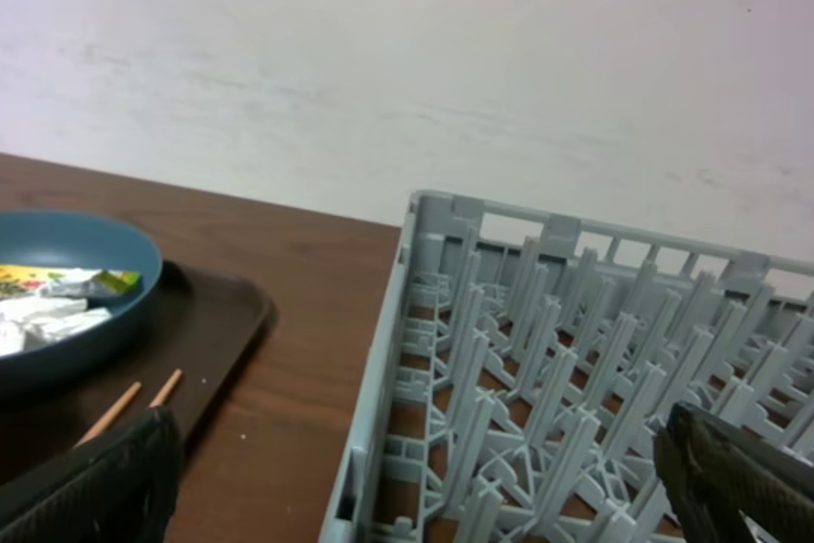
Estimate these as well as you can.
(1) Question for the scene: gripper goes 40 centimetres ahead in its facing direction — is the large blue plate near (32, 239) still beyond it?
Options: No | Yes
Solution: No
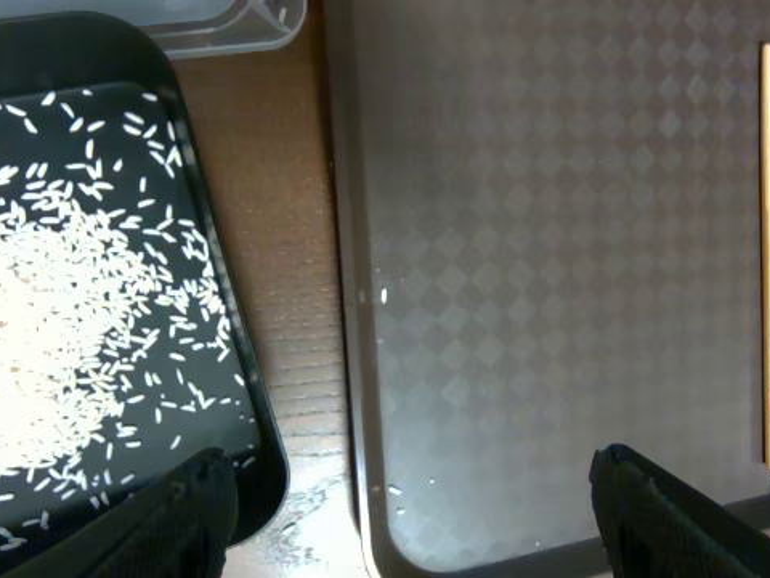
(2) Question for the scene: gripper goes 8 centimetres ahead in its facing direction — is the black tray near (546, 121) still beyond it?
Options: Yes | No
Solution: Yes
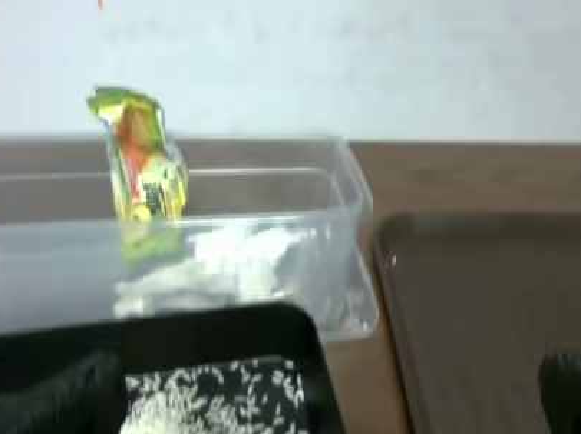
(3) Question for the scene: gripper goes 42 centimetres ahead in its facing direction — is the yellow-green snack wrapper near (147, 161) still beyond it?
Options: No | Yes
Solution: No
